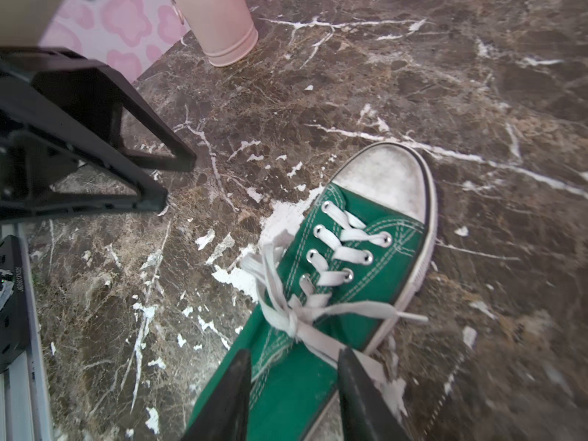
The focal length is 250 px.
Distance of point (x=478, y=359) from the lens? -> Point (x=478, y=359) sits about 0.152 metres away.
Distance of point (x=497, y=136) from the lens? -> Point (x=497, y=136) sits about 0.207 metres away.
Distance of point (x=40, y=133) from the lens? -> Point (x=40, y=133) sits about 0.112 metres away.
Distance of point (x=169, y=357) from the lens? -> Point (x=169, y=357) sits about 0.216 metres away.
Distance of point (x=489, y=93) from the lens? -> Point (x=489, y=93) sits about 0.227 metres away.
Distance of point (x=466, y=394) from the lens? -> Point (x=466, y=394) sits about 0.147 metres away.
Depth of point (x=118, y=160) from the viewer? -> Roughly 0.130 metres from the viewpoint.
